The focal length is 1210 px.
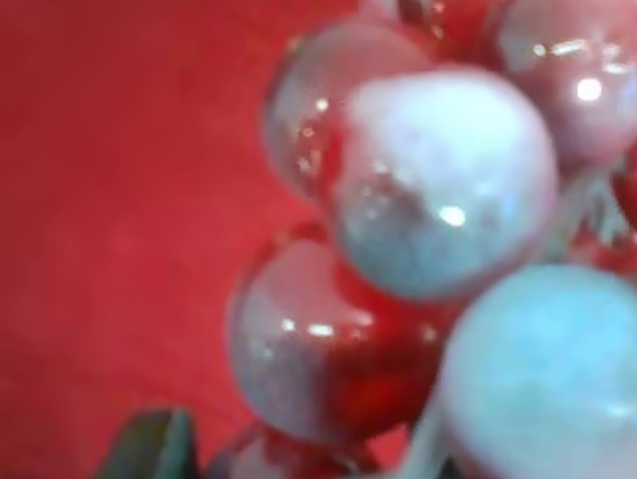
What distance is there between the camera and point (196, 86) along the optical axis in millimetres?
272

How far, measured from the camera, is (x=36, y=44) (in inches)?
10.95

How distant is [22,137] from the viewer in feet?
0.93

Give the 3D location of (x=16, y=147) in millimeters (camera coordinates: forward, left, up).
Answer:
(283, 68, 21)

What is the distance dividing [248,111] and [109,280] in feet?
0.17

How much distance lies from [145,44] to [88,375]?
77 mm

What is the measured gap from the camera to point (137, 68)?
0.27 meters

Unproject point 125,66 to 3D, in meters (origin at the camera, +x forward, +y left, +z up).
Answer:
(0.275, 0.043, 0.039)

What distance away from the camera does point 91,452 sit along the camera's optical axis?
29.2 cm

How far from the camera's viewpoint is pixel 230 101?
0.889ft

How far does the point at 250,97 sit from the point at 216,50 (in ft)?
0.04

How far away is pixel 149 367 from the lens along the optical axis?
28.5cm

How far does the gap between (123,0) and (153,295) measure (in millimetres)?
66

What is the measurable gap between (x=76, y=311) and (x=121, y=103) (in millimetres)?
49

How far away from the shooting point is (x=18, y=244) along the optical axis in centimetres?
28.7

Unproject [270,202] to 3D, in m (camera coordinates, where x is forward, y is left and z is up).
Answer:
(0.272, 0.011, 0.008)

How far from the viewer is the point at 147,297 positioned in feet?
0.93
